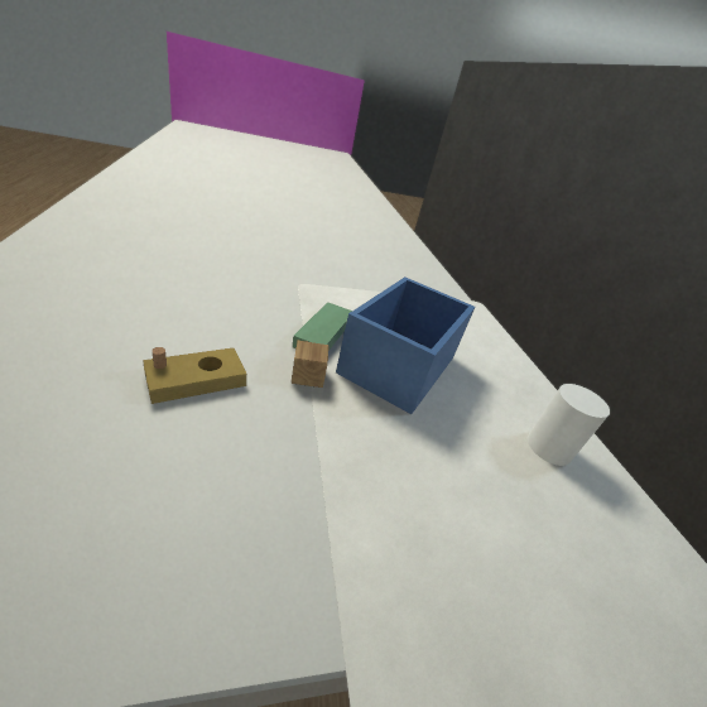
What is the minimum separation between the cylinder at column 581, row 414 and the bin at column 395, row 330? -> about 10 cm
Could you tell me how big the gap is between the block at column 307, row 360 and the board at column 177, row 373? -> about 4 cm
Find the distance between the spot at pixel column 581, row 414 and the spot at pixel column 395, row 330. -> about 21 cm
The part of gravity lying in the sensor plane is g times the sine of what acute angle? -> about 55 deg
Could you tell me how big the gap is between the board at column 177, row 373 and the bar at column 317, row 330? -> about 6 cm
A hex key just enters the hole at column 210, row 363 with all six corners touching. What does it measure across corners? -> about 2 cm
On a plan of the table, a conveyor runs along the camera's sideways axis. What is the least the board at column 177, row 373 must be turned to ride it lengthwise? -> about 30 deg
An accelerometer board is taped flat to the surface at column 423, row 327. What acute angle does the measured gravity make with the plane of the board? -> about 0 deg
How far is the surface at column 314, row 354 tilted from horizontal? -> about 1 deg
